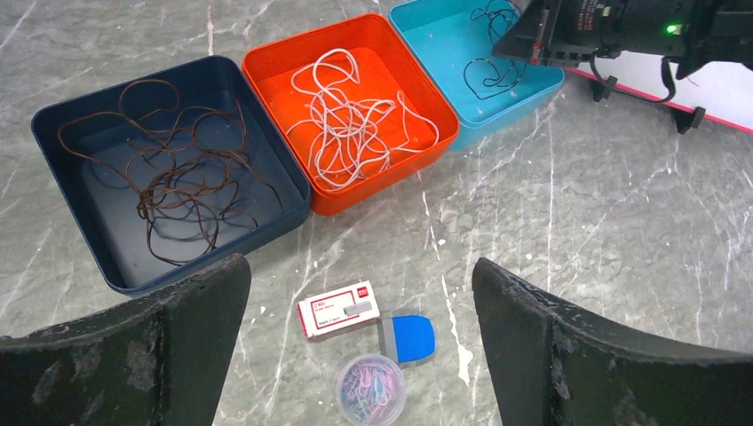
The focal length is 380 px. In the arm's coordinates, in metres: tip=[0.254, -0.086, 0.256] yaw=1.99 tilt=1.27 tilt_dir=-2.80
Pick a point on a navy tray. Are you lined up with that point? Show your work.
Navy tray: at (208, 79)
Where the gripper would land if lowered vertically: (305, 321)
Gap right in the image ≈ -0.124 m
Gap up in the image ≈ 0.241 m
Image right, in the arm's axes = (cos(yaw), sin(yaw)) = (cos(1.99), sin(1.99)) = (-0.407, 0.913)
Image up, in the arm's axes = (-sin(yaw), cos(yaw)) = (-0.913, -0.407)
Move = gap right · image right + gap up · image up = -0.124 · (-0.407, 0.913) + 0.241 · (-0.913, -0.407) = (-0.170, -0.211) m
Goal = tip + move = (0.254, -0.086) + (-0.170, -0.211) = (0.084, -0.297) m
Distance to move = √((-0.170)² + (-0.211)²) = 0.271 m
Lined up (within 0.02 m)? 0.271 ≥ 0.02, so no
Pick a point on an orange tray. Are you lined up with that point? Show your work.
Orange tray: at (364, 35)
Where the gripper would land if lowered vertically: (305, 321)
Gap right in the image ≈ 0.043 m
Gap up in the image ≈ 0.347 m
Image right, in the arm's axes = (cos(yaw), sin(yaw)) = (cos(1.99), sin(1.99)) = (-0.407, 0.913)
Image up, in the arm's axes = (-sin(yaw), cos(yaw)) = (-0.913, -0.407)
Move = gap right · image right + gap up · image up = 0.043 · (-0.407, 0.913) + 0.347 · (-0.913, -0.407) = (-0.334, -0.102) m
Goal = tip + move = (0.254, -0.086) + (-0.334, -0.102) = (-0.080, -0.188) m
Distance to move = √((-0.334)² + (-0.102)²) = 0.349 m
Lined up (within 0.02 m)? 0.349 ≥ 0.02, so no
